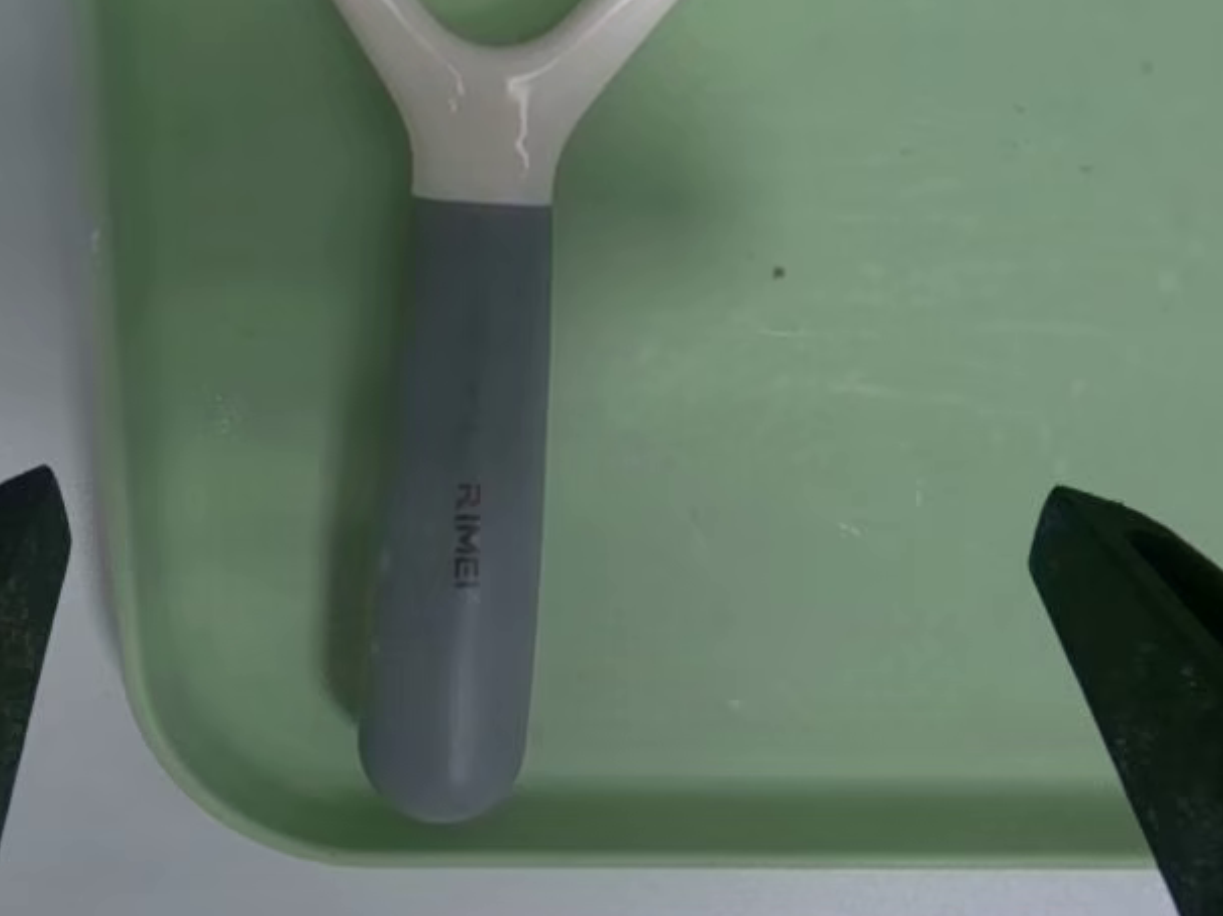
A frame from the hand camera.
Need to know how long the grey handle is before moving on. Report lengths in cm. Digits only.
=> 8.3
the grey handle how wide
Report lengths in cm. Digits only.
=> 2.0
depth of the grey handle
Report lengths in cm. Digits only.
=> 17.1
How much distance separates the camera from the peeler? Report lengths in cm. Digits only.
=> 15.3
